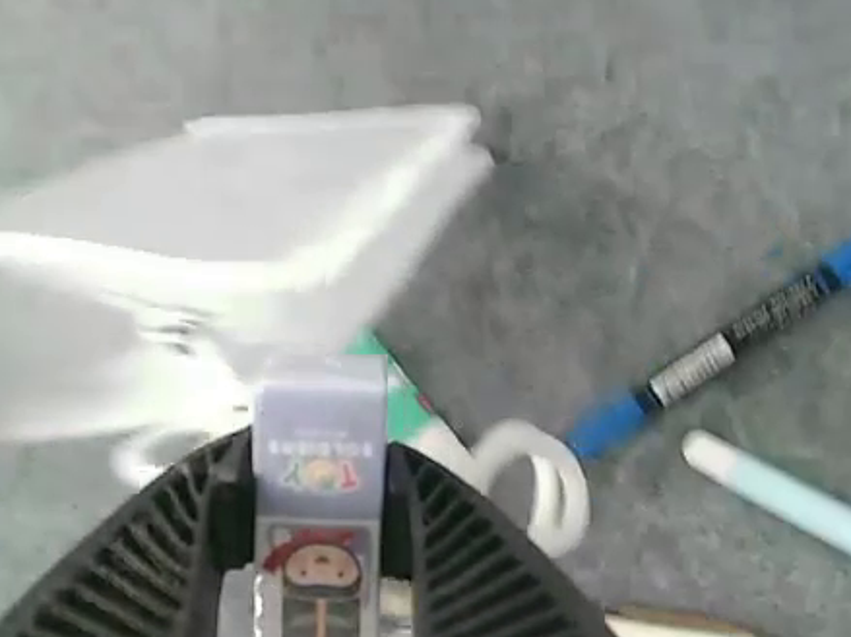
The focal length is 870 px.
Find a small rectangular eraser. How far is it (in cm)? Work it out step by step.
Position in the image: (315, 527)
Edges: (255, 571), (379, 572)
Apparent size = √((379 - 255)² + (572 - 571)²) = 124 px
Physical size ≈ 1.8 cm
Depth = focal length × physical size / apparent size = 870 × 1.8 / 124 = 12.6 cm
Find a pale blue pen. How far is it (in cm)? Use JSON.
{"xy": [822, 519], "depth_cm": 27.4}
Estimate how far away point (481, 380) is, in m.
0.321
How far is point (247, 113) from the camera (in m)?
0.382
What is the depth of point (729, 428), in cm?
29.3
